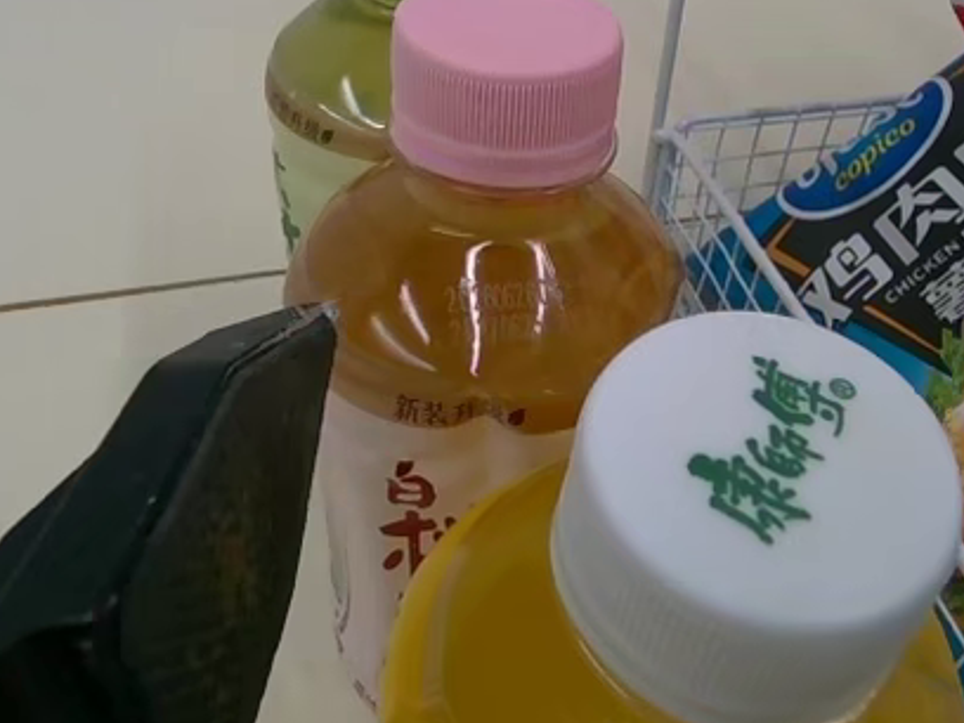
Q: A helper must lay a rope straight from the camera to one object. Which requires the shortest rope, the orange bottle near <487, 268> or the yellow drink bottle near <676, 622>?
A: the yellow drink bottle
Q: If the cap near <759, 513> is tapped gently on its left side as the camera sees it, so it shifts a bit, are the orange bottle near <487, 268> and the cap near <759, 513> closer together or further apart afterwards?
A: further apart
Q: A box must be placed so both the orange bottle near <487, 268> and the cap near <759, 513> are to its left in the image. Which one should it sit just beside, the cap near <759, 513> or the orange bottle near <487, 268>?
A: the cap
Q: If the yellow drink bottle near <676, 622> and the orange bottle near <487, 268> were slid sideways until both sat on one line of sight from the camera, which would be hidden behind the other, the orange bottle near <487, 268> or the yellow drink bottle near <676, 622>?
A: the orange bottle
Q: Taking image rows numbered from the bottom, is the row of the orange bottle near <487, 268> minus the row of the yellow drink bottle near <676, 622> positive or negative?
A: positive
